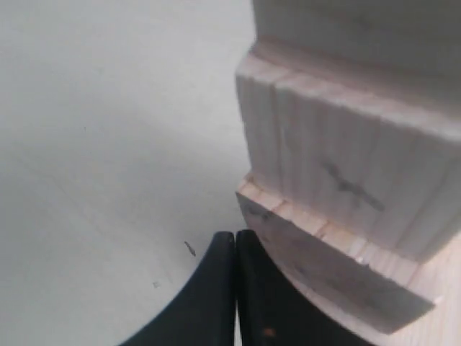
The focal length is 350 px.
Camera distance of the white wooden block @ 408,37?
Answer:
1.9 inches.
